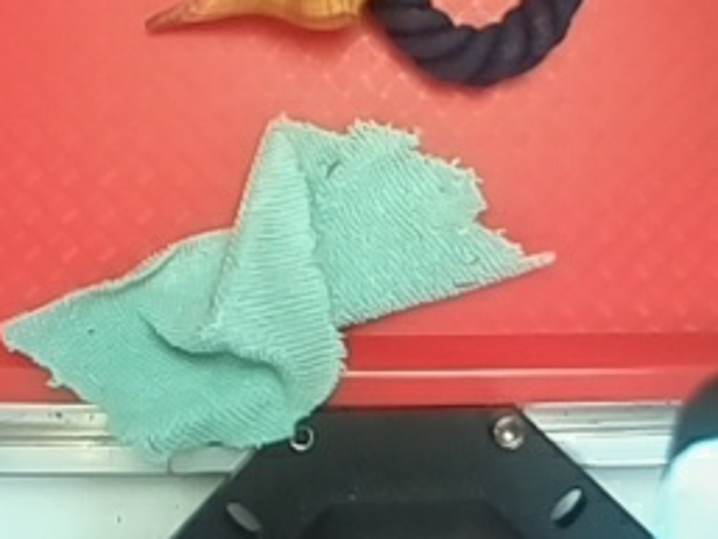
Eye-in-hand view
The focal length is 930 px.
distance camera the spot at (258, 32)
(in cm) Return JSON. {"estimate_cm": 28.4}
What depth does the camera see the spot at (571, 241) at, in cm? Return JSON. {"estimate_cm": 29.2}
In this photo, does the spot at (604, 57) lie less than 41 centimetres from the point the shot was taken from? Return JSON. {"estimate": true}
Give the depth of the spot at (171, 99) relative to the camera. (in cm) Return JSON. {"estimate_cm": 28.4}
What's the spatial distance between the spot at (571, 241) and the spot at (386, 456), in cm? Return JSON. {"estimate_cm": 8.7}
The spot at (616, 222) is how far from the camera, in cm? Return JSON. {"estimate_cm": 29.3}
